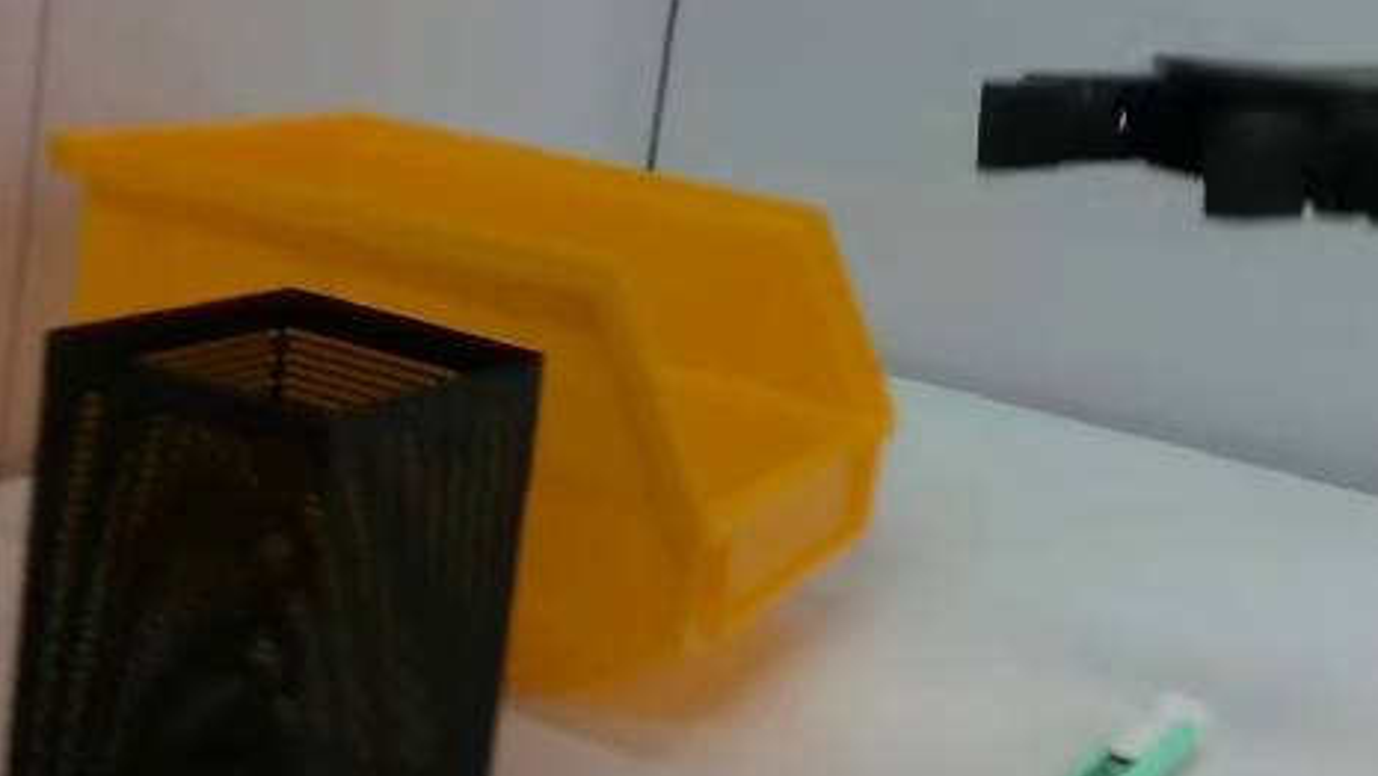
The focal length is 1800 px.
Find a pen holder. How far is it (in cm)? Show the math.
Location: (277, 593)
Edge pixels: (26, 568), (510, 615)
Span in pixels = sqrt((510 - 26)^2 + (615 - 568)^2) = 486 px
Physical span ≈ 9.5 cm
Distance = focal length * physical span / span in pixels = 1800 * 9.5 / 486 = 35.2 cm
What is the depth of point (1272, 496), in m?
0.76
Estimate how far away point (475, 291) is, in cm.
45.5
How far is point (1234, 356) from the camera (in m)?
0.82
